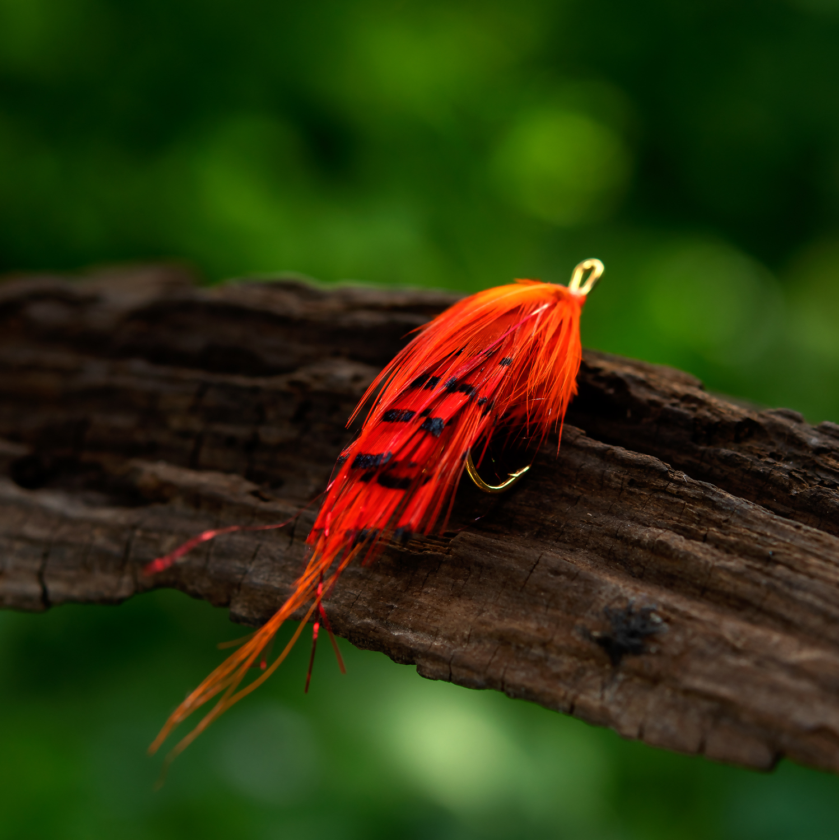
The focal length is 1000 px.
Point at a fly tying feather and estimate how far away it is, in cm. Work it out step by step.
Position in the image: (419, 448)
Opposite edges: (150, 750), (590, 260)
Apparent size = √((590 − 150)² + (750 − 260)²) = 659 px
Physical size ≈ 7.5 cm
Distance from the camera = focal length × physical size / apparent size = 1000 × 7.5 / 659 = 11.4 cm
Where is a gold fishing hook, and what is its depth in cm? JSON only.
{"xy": [490, 486], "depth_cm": 11.3}
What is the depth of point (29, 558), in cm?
12.9
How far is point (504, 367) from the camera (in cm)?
11.6
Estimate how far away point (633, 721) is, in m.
0.095
